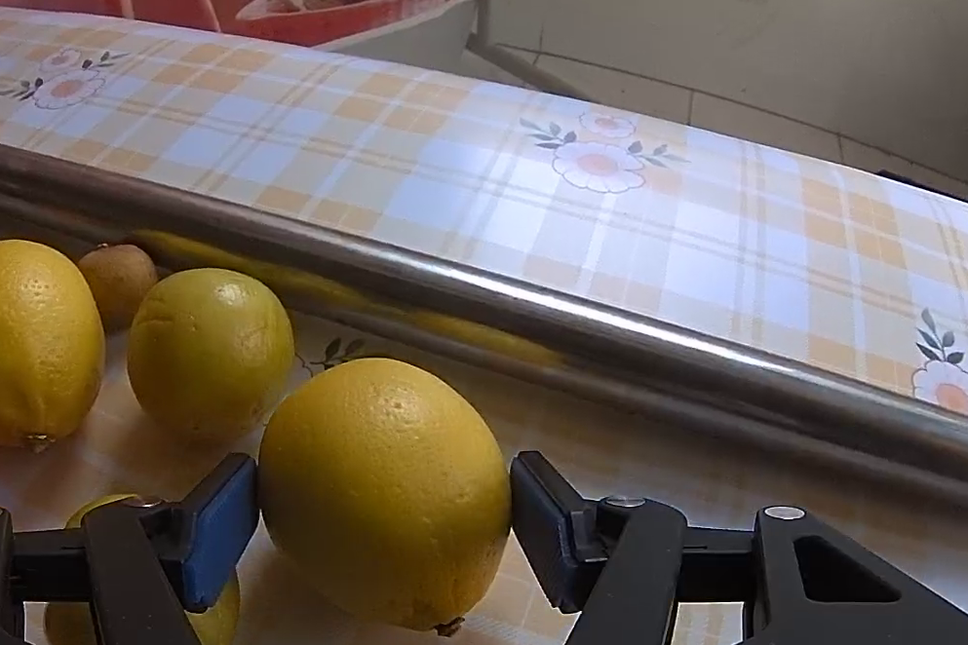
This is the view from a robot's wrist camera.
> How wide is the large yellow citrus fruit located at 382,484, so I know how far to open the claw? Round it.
I'd put it at 5 centimetres.
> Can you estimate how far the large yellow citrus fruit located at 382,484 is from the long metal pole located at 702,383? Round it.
About 11 centimetres, straight-line.
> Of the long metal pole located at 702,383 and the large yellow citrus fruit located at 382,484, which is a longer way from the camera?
The long metal pole is more distant.
